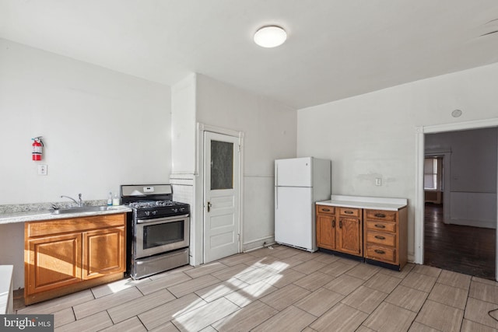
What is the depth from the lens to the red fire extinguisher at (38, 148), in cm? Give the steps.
Edge pixels: (38, 136), (38, 161)
True size across the view: about 28.1 cm
Size in the image = 161 - 136 = 25 px
Focal length: about 240 px
Distance = focal length * true size / size in the image = 240 * 28.1 / 25 = 269.8 cm
